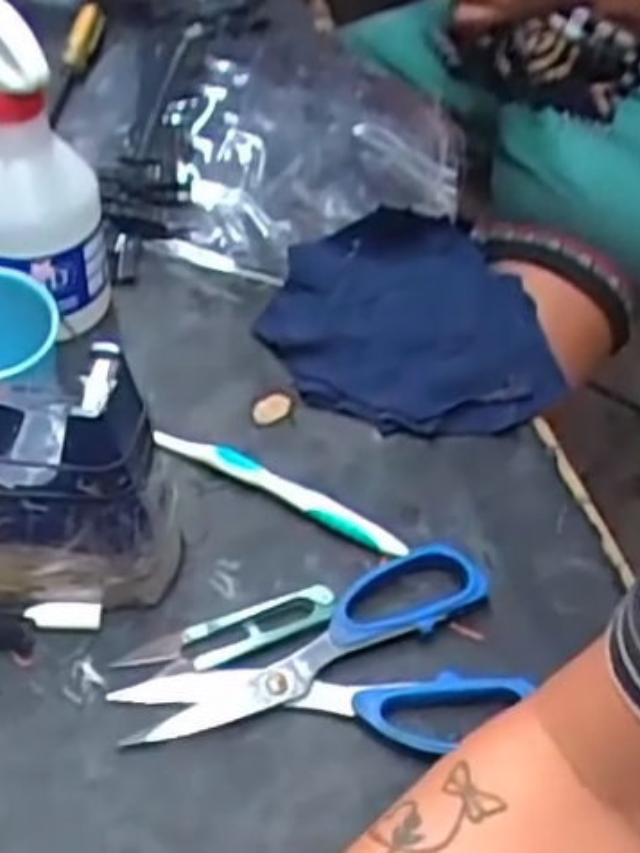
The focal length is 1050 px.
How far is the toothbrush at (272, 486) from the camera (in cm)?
52.8
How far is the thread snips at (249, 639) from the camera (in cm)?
47.1
